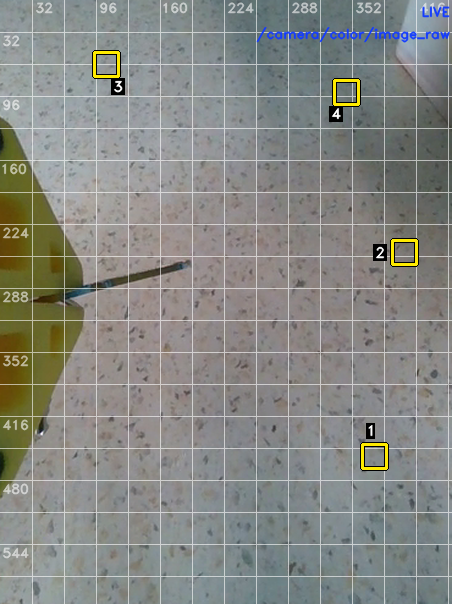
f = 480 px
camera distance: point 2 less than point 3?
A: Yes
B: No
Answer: A
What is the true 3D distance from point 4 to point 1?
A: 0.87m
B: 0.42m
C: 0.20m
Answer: C
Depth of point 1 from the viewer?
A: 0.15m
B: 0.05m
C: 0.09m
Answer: A
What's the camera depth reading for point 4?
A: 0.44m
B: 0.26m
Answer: B
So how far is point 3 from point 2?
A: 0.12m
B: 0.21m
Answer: B
